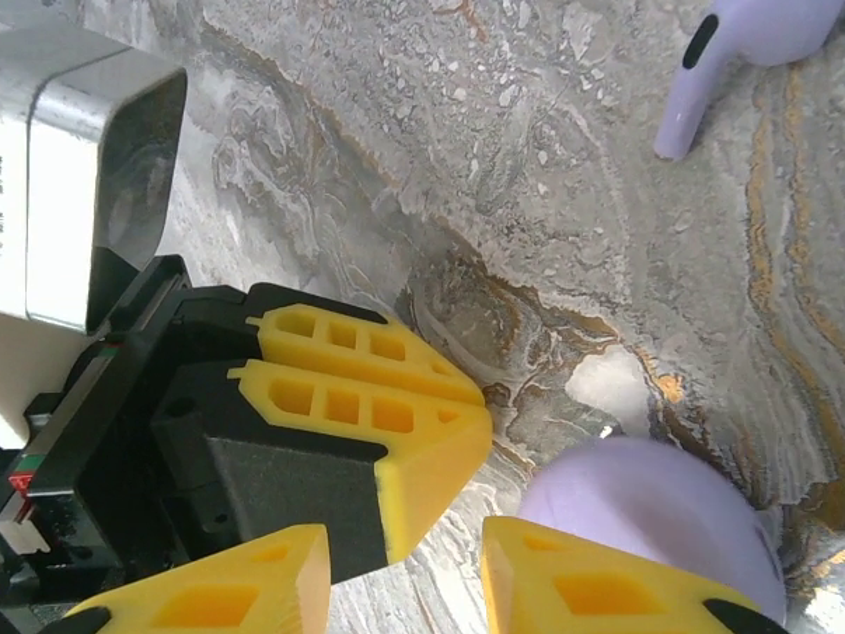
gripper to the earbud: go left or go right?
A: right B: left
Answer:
A
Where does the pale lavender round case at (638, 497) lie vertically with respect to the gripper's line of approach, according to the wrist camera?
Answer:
0.3 cm up
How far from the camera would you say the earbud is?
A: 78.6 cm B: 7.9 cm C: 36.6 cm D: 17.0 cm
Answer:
B
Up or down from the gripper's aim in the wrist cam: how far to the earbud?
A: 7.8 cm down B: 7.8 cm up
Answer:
B
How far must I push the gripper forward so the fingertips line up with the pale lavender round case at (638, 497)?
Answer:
0.8 cm
